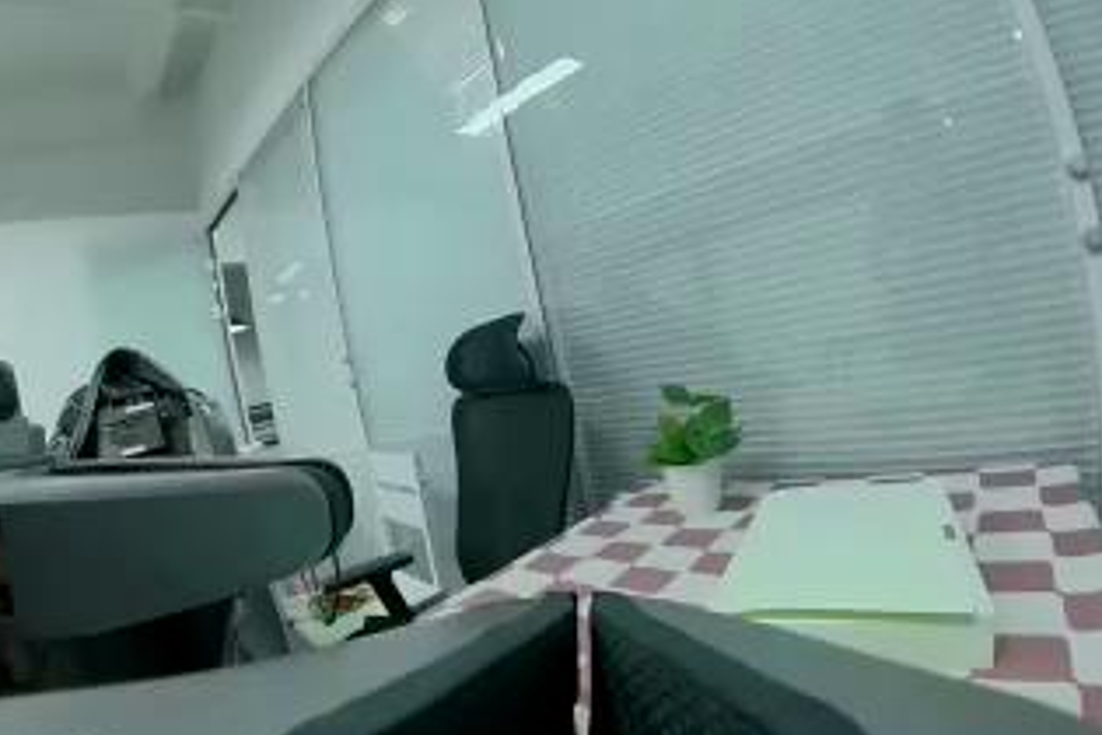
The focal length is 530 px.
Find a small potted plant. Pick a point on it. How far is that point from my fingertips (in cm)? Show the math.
Where the fingertips would meet: pixel (545, 577), depth ~ 10.7 cm
Small potted plant: pixel (701, 435), depth ~ 87.5 cm
Ahead = object depth - fingertip depth = 87.5 - 10.7 = 76.8 cm
Right of the fingertips ~ 21.6 cm
Down from the fingertips ~ 12.9 cm
Distance = sqrt(ahead**2 + right**2 + down**2) = sqrt(76.8**2 + 21.6**2 + 12.9**2) = 80.8 cm
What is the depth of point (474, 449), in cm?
134.1
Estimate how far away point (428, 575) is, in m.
1.500
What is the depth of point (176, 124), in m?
3.071
